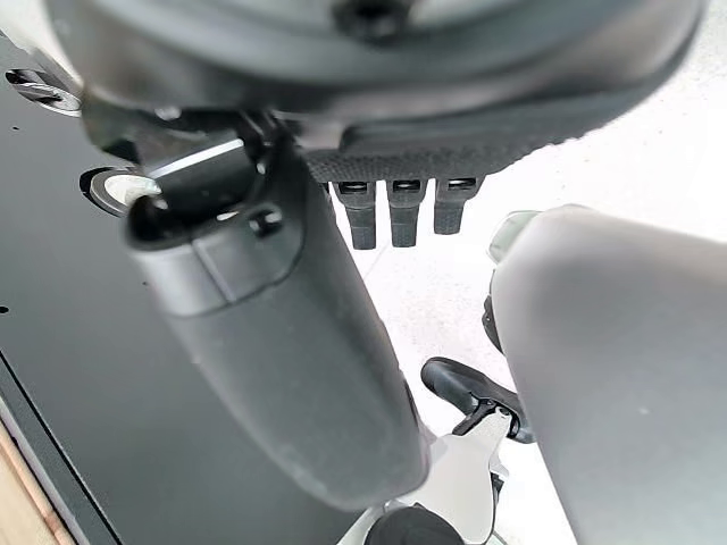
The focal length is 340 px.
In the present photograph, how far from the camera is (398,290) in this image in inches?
24.68

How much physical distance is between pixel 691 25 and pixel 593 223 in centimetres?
8.6

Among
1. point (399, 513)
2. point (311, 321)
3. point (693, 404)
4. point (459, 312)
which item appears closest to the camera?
point (311, 321)

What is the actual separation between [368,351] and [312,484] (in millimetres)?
35

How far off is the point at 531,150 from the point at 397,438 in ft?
0.231

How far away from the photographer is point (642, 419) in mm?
89

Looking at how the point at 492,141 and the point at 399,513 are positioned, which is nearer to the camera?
the point at 492,141

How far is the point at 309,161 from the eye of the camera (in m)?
0.070

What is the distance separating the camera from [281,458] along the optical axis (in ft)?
0.245

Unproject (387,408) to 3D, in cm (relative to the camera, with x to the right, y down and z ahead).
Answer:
(0.6, 3.0, 8.0)

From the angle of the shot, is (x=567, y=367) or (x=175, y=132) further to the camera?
(x=567, y=367)

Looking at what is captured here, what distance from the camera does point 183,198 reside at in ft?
0.177

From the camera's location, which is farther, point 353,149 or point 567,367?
point 567,367

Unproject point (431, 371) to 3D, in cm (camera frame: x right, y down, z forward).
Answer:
(12.3, 16.1, 61.0)

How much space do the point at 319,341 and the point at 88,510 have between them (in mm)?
398

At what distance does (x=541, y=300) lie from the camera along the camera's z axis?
4.53 inches

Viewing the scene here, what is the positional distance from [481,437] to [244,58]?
0.546 meters

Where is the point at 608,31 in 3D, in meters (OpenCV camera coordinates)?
(0.030, -0.030, 0.041)

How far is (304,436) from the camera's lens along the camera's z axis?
0.236 ft

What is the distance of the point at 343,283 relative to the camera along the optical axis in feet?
0.217

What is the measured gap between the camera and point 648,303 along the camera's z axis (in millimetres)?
92

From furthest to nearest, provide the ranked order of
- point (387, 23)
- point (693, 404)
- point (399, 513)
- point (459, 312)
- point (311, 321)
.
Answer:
point (459, 312)
point (399, 513)
point (693, 404)
point (311, 321)
point (387, 23)

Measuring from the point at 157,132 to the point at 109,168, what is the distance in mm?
864
